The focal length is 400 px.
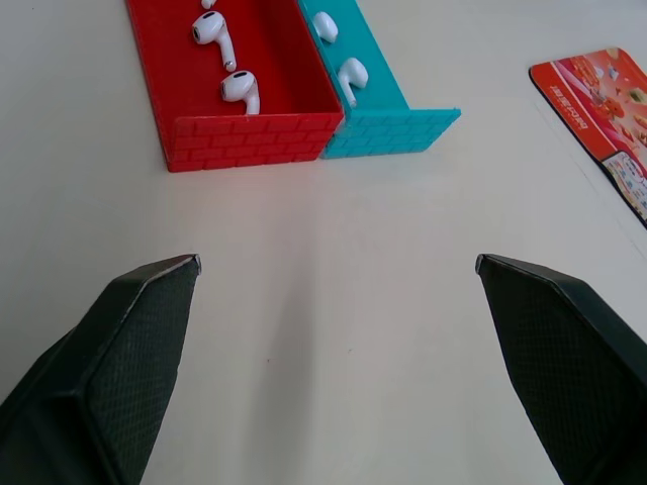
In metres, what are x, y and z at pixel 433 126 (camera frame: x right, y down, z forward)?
(0.065, -0.064, 0.224)

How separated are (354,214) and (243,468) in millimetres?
126

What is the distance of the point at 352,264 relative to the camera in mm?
196

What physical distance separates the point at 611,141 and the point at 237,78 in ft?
1.120

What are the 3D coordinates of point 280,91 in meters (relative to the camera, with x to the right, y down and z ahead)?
(-0.021, -0.083, 0.222)

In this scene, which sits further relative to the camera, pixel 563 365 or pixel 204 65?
pixel 204 65

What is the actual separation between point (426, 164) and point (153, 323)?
20.9 centimetres

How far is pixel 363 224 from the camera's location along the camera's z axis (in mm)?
209

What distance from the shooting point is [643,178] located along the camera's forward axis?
13.84 inches

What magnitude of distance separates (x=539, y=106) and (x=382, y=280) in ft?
0.815

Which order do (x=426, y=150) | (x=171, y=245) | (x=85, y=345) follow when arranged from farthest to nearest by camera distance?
1. (x=426, y=150)
2. (x=171, y=245)
3. (x=85, y=345)

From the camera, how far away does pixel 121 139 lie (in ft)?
0.576

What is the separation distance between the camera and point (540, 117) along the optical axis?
330 millimetres

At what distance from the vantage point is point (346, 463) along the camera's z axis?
0.154 metres

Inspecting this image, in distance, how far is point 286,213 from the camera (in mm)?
193

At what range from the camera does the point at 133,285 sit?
0.234ft

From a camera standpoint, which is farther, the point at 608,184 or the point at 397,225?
the point at 608,184

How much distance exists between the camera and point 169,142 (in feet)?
0.579

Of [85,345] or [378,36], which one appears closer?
[85,345]

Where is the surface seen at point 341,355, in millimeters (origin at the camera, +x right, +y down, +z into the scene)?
(10, 50, 173)

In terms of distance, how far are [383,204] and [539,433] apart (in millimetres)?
157

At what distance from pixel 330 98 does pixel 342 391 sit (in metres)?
0.140

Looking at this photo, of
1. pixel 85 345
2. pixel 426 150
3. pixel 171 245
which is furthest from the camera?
pixel 426 150
